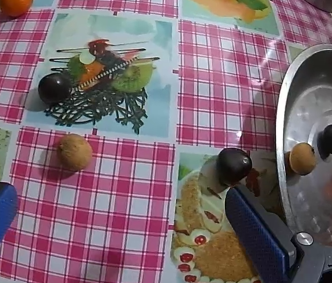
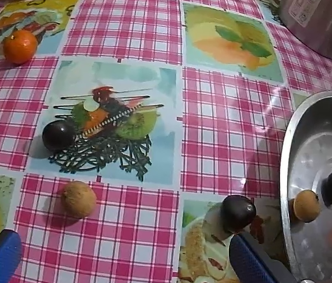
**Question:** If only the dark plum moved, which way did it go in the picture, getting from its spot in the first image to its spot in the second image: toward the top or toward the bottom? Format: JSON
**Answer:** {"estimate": "toward the bottom"}

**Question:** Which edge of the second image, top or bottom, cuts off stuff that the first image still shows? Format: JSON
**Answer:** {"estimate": "bottom"}

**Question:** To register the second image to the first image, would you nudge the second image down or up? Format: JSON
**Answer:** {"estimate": "up"}

